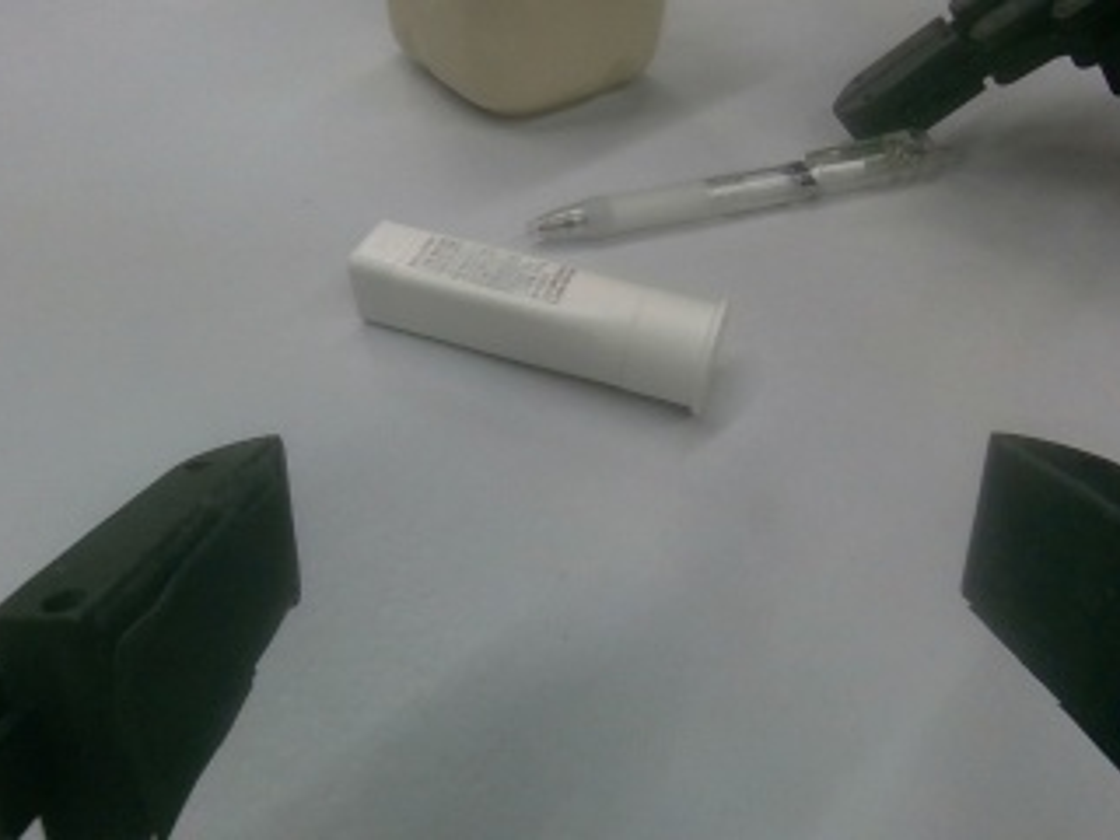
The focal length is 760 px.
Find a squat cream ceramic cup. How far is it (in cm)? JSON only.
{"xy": [526, 57], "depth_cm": 24.1}
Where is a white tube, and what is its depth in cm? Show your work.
Pixel: (467, 292)
Opposite edges: (352, 269), (712, 357)
Size in the image = sqrt((712 - 352)^2 + (357 - 269)^2) = 371 px
True size: about 8.7 cm
Distance from the camera = focal length * true size / size in the image = 760 * 8.7 / 371 = 17.8 cm
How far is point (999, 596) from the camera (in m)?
0.087
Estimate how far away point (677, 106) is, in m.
0.275
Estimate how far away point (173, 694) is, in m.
0.067
